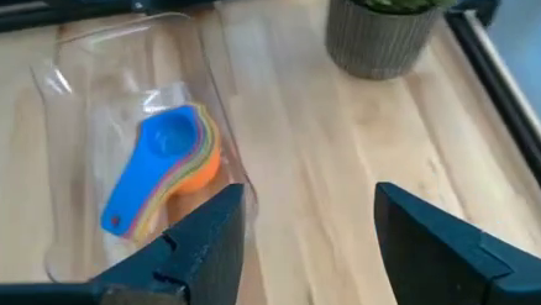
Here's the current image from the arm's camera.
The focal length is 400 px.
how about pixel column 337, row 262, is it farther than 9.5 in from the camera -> Yes
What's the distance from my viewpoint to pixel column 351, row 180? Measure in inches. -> 17.7 in
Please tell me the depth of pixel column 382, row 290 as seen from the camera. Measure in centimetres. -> 39.8 cm
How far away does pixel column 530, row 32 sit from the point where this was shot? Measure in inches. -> 67.1 in
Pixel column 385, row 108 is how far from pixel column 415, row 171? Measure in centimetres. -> 8.8 cm
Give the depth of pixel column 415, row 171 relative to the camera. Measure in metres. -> 0.452 m
